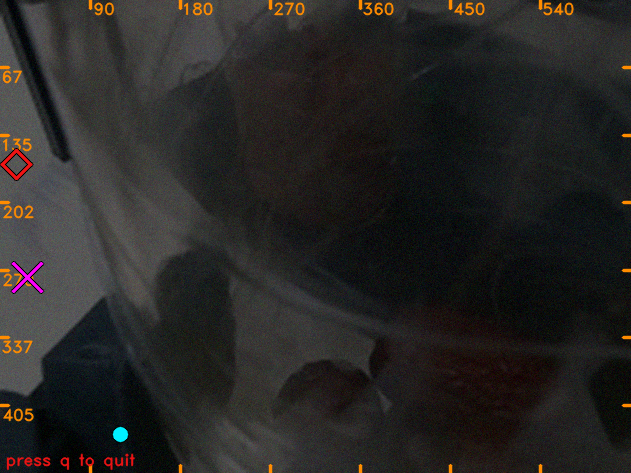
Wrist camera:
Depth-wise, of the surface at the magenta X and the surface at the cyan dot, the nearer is the surface at the cyan dot.
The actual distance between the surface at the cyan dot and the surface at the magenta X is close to 179 mm.
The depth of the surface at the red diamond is 287 mm.
